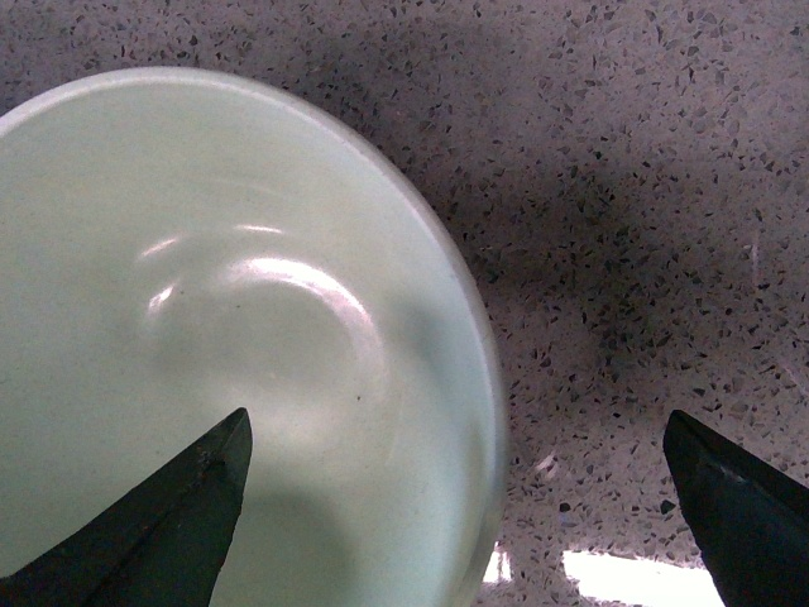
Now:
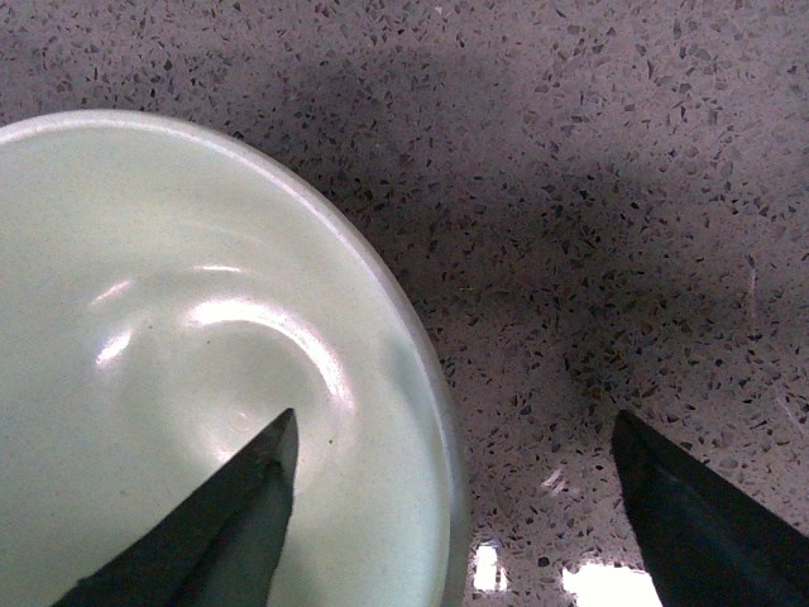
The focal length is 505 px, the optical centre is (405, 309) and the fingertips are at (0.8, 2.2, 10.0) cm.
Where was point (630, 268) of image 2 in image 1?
[642, 224]
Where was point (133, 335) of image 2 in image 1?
[165, 300]
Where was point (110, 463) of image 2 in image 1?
[145, 424]
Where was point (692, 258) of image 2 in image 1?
[701, 213]
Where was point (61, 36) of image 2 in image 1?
[88, 15]
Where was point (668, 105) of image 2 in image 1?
[677, 67]
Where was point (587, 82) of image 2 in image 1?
[599, 48]
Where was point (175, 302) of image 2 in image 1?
[205, 267]
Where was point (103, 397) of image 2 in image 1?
[137, 361]
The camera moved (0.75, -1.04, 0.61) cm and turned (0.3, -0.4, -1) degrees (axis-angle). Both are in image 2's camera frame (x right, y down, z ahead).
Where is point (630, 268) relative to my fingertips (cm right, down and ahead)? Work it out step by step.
Match in image 1: (642, 224)
Lens distortion: small
Without the rotation = (642, 224) rotated by (-0.3, 0.4, 1) degrees = (648, 231)
Disparity in y = 231 - 268 = -37 px
Pixels from centre = 231 - 309 = -78 px
Depth = (focal length * move down - pixels from centre * move ahead) / disparity = (505 * (-1.04) - (-78) * 0.61) / (-37) = (-525.2 - (-47.58)) / (-37) = -477.62 / (-37) = 12.9 cm
Right of the camera = (x - centre x) * depth / focal length = (630 - 405) * 12.9 / 505 = 5.7 cm
Down from the camera = (y - centre y) * depth / focal length = (268 - 309) * 12.9 / 505 = -1.0 cm
From the fingertips = (right, down, depth) - fingertips = (5.7, -1.0, 12.9) - (0.8, 2.2, 10.0) = (4.9, -3.2, 2.9) cm
Between the fingers? no
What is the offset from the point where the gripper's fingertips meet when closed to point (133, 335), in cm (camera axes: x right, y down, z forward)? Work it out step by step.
Match in image 1: (165, 300)
Lens distortion: small
Without the rotation = (165, 300) rotated by (-0.3, 0.4, 1) degrees = (170, 299)
Disparity in x = 170 - 133 = 37 px
Pixels from centre = 170 - 405 = -235 px
Depth = (focal length * move right - pixels from centre * move ahead) / disparity = (505 * 0.75 - (-235) * 0.61) / 37 = (378.75 - (-143.35)) / 37 = 522.1 / 37 = 14.1 cm
Right of the camera = (x - centre x) * depth / focal length = (133 - 405) * 14.1 / 505 = -7.6 cm
Down from the camera = (y - centre y) * depth / focal length = (335 - 309) * 14.1 / 505 = 0.7 cm
From the fingertips = (right, down, depth) - fingertips = (-7.6, 0.7, 14.1) - (0.8, 2.2, 10.0) = (-8.4, -1.5, 4.1) cm
Between the fingers? no
